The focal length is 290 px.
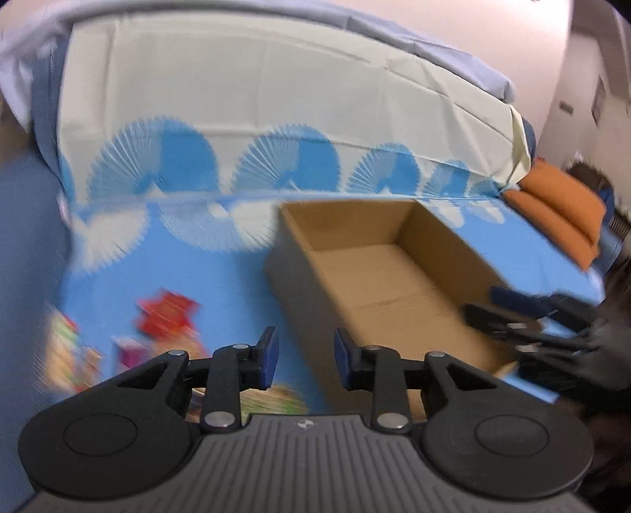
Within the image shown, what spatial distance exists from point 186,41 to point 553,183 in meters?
1.513

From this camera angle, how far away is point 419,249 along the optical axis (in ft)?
1.770

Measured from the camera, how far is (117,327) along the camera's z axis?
0.339m

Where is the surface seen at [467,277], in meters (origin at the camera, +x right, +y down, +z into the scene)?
(0.270, 0.024, 0.448)

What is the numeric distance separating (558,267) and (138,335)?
1.212 meters

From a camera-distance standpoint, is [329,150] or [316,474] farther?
[329,150]

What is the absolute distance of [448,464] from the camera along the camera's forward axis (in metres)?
0.042

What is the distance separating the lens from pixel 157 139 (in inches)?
18.61

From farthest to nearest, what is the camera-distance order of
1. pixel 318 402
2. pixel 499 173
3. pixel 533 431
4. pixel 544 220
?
pixel 499 173
pixel 544 220
pixel 318 402
pixel 533 431

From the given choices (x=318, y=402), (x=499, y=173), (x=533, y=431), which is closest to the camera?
(x=533, y=431)

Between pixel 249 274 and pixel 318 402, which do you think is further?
pixel 249 274

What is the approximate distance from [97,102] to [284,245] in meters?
0.446

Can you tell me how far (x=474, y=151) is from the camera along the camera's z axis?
913mm

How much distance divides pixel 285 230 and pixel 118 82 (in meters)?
0.430

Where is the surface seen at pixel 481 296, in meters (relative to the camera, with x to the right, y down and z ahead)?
(0.285, 0.056, 0.423)

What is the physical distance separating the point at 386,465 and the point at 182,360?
70mm

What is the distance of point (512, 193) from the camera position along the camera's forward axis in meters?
1.082

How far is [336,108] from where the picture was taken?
621mm

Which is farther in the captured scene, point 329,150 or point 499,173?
point 499,173

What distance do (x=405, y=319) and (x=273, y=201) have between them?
15.17 inches

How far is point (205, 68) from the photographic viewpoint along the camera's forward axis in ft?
1.474

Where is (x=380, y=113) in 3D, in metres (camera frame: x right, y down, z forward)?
(0.187, -0.389, 0.679)

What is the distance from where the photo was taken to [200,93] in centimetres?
47.1
